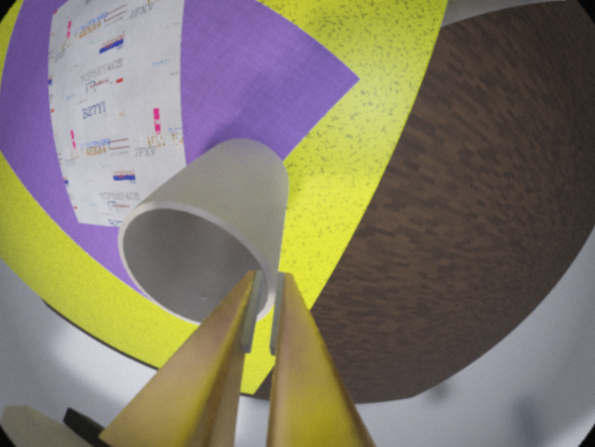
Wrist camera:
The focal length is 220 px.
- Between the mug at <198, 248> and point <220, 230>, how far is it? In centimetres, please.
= 3.3
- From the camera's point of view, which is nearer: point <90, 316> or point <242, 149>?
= point <242, 149>
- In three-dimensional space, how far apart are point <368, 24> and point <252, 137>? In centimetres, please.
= 12.7
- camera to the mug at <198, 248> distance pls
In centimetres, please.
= 15.2
